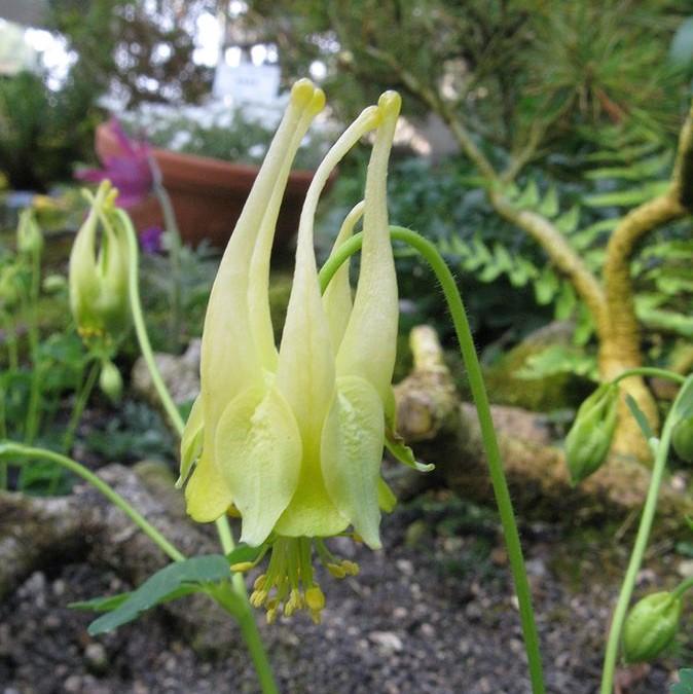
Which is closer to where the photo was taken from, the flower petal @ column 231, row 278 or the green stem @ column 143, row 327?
flower petal

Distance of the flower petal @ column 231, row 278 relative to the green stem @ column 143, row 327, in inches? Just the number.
1.9

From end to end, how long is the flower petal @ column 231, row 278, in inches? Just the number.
1.3

